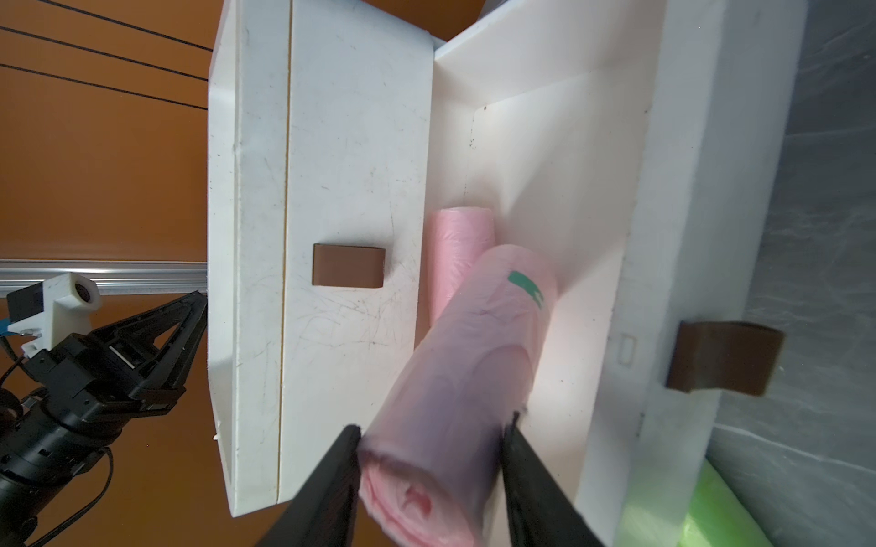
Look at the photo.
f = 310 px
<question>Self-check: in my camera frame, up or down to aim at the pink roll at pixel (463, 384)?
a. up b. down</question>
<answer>a.</answer>
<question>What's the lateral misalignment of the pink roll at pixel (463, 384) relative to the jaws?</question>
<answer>1.0cm right</answer>
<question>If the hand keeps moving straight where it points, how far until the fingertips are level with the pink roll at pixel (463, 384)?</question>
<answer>0.8cm</answer>
